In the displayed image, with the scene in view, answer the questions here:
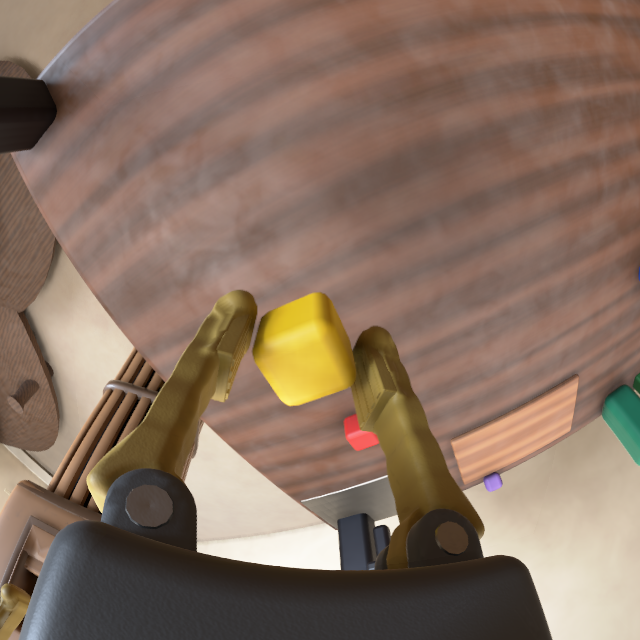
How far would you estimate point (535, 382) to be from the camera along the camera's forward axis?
0.354 meters

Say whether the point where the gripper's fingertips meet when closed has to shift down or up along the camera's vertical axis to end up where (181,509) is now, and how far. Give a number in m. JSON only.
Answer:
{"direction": "down", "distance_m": 0.026}

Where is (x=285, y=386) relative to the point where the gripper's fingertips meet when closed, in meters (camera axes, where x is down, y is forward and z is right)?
(0.016, -0.024, -0.005)

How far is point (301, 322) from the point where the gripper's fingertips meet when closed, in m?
0.030

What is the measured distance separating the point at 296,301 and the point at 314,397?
0.124ft

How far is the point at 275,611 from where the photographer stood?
0.028 metres

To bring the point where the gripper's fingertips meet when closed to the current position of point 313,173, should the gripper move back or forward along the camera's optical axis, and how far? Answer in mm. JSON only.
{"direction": "forward", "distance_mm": 96}

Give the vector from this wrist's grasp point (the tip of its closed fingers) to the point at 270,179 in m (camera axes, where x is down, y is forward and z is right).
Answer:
(-0.120, 0.097, -0.032)

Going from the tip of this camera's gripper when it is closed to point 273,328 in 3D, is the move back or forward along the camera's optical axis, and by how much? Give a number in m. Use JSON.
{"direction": "back", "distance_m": 0.024}

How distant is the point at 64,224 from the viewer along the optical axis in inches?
9.20

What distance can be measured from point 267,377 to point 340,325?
0.111 ft

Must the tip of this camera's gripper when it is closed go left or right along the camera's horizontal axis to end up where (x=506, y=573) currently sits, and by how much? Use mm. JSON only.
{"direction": "right", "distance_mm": 42}

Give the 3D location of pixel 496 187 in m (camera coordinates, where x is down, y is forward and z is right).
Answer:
(-0.119, 0.235, 0.158)

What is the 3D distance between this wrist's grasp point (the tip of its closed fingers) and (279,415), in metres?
0.248

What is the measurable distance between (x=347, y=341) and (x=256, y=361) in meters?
0.037

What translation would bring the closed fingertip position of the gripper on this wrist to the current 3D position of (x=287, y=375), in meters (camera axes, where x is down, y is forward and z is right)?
(0.011, -0.026, -0.004)

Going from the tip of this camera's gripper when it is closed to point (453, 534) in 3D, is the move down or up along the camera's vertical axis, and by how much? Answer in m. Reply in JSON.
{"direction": "down", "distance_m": 0.041}

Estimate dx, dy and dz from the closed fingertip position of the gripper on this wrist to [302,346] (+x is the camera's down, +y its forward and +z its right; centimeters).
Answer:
(0.0, -3.2, 0.1)

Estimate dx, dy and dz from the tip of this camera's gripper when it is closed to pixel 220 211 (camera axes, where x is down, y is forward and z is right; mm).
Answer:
(-99, 108, -76)

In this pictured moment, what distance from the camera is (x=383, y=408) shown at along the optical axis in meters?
0.107
